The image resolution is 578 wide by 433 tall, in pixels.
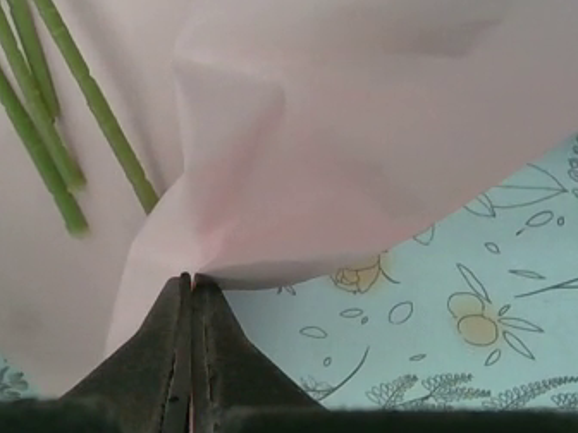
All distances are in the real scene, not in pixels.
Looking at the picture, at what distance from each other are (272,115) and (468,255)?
0.210ft

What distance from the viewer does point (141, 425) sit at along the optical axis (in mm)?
71

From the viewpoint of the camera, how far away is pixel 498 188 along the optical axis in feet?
0.574

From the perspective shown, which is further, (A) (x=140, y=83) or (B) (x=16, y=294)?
(B) (x=16, y=294)

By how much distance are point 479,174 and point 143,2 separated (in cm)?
10.4

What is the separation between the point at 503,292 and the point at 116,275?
0.134 m

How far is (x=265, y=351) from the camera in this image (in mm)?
231

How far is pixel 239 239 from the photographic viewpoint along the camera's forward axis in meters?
0.164

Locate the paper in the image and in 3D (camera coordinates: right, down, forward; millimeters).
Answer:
[338,59], at (11, -38, 166)

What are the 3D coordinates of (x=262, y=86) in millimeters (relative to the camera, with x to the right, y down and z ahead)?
(-7, -33, 173)

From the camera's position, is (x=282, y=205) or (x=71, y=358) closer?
(x=282, y=205)

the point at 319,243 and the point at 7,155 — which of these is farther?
the point at 7,155

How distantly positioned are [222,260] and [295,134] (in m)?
0.037

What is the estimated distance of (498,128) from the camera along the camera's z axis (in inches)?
6.43

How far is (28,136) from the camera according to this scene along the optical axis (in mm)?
228

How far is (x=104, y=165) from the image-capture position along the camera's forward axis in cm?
22.5

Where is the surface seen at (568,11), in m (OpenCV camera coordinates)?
(0.057, -0.043, 0.147)

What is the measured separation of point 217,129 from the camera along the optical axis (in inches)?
6.98
